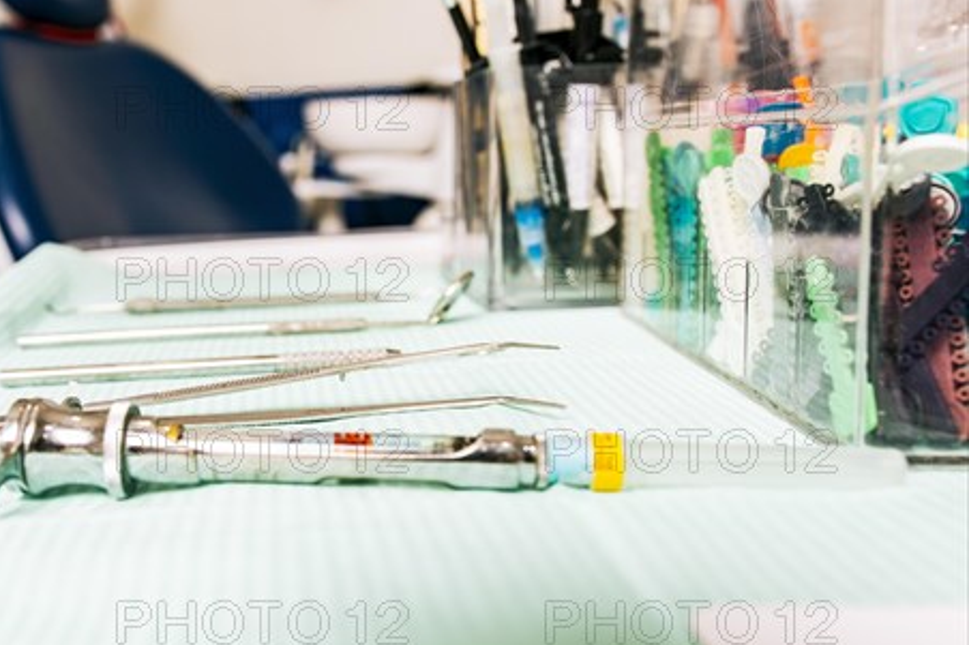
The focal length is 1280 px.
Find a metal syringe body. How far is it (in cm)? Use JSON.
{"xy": [236, 457], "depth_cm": 25.4}
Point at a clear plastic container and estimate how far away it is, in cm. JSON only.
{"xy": [545, 155], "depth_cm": 40.3}
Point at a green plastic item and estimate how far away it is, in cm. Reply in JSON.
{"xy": [837, 352], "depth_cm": 27.3}
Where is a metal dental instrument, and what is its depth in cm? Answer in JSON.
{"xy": [303, 459], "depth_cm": 25.5}
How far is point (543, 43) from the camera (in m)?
0.410
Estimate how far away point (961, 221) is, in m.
0.265
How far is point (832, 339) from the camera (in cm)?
27.4
